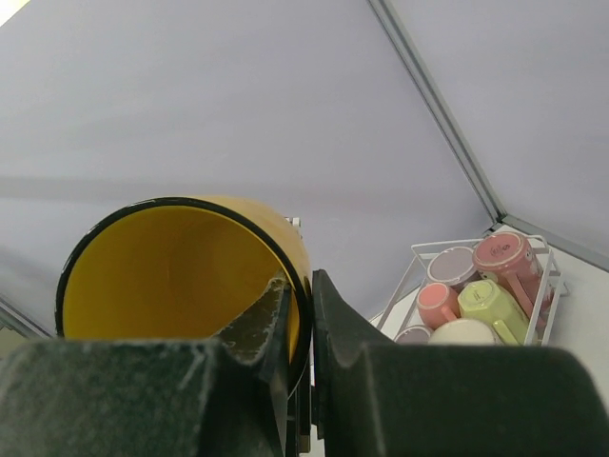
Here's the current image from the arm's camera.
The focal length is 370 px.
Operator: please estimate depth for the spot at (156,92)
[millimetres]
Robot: 713mm from the camera.
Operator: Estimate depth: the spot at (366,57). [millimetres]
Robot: Maybe 757mm.
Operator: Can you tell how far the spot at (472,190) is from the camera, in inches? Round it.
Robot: Roughly 36in from the viewpoint.
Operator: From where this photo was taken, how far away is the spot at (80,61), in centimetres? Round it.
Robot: I'd estimate 67cm.
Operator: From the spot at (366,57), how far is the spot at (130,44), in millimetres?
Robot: roughly 456mm
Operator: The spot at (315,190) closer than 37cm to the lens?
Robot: No.
